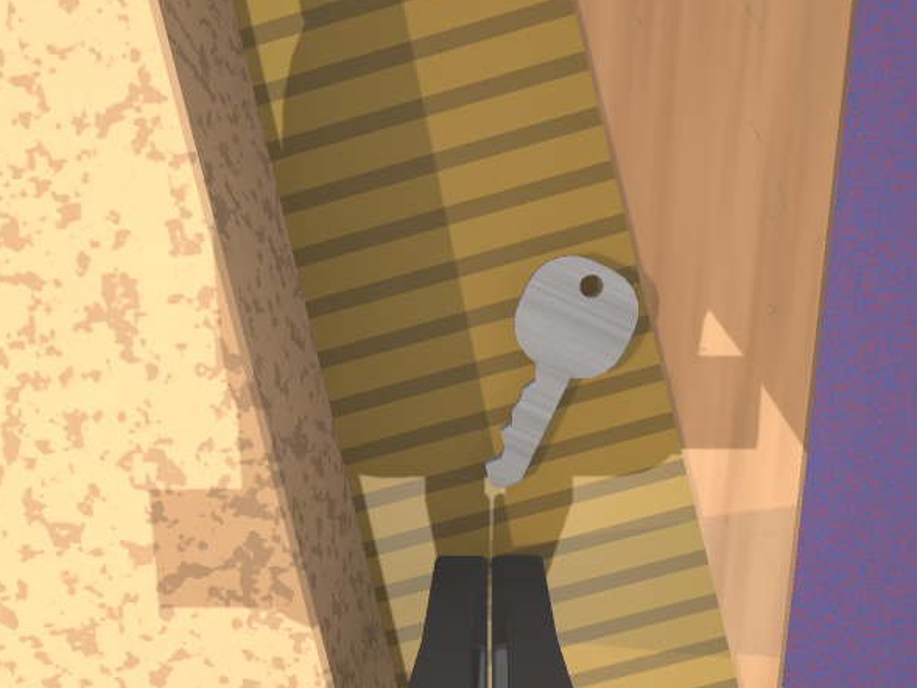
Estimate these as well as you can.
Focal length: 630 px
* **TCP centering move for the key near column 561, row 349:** Right by 0.01 metres, up by 0.05 metres.
